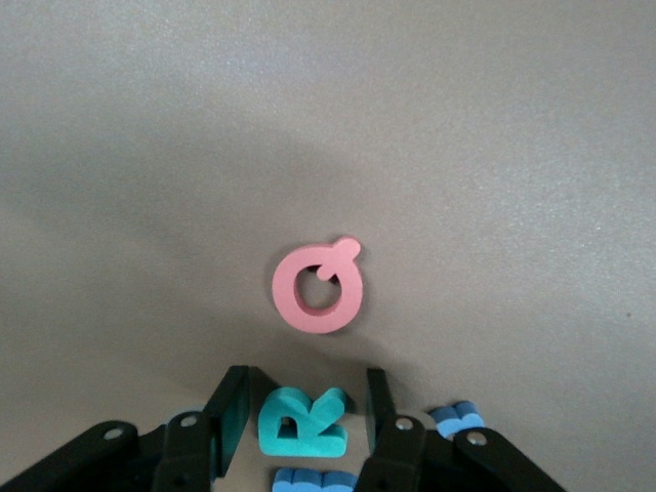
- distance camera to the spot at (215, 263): 151 mm
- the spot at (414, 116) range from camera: 138 mm
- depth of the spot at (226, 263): 150 mm
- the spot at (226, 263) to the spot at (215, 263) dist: 4 mm
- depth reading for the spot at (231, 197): 146 mm
